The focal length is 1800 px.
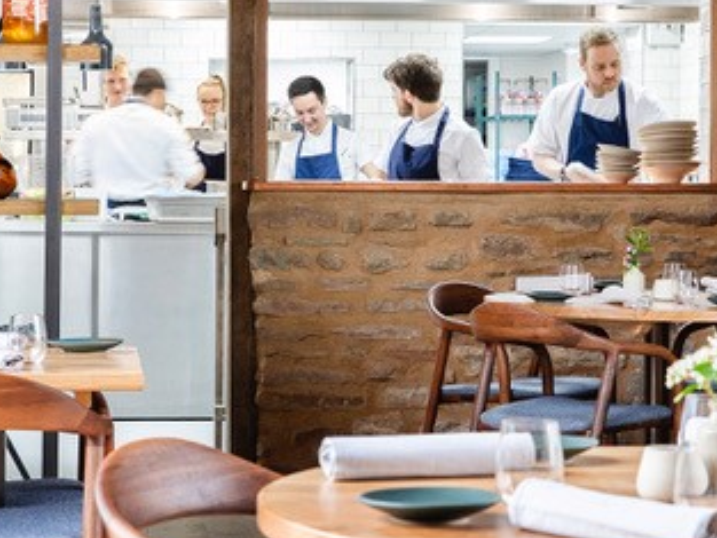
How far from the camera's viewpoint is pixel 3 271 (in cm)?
864

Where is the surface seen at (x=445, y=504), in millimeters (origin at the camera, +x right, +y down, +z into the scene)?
(111, 299, 2305)

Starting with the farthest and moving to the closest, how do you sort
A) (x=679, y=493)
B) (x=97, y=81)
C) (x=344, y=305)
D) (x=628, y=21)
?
1. (x=97, y=81)
2. (x=628, y=21)
3. (x=344, y=305)
4. (x=679, y=493)

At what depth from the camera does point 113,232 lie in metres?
8.69

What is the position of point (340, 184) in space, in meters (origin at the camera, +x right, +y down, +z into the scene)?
(-0.08, -0.35, 7.48)

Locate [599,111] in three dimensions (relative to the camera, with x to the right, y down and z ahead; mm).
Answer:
(1102, -724, 8229)

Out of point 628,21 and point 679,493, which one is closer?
point 679,493

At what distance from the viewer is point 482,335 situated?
5683 mm

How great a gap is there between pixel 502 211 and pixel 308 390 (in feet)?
3.58

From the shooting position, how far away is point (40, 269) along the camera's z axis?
865cm

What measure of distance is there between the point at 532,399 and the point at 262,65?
6.73 ft

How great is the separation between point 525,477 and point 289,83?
7.56m

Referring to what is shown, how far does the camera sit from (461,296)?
669 centimetres

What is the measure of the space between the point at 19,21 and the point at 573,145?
11.1ft

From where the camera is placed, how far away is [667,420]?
5.86 metres

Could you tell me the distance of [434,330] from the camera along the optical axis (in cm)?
749

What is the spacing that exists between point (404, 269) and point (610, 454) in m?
4.50

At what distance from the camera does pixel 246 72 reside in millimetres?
7409

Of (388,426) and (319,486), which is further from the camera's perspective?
(388,426)

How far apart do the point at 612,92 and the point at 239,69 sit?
1853 millimetres

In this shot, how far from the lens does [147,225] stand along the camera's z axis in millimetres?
8684

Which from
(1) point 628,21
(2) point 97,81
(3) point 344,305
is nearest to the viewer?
(3) point 344,305

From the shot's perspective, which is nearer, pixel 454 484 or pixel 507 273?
pixel 454 484
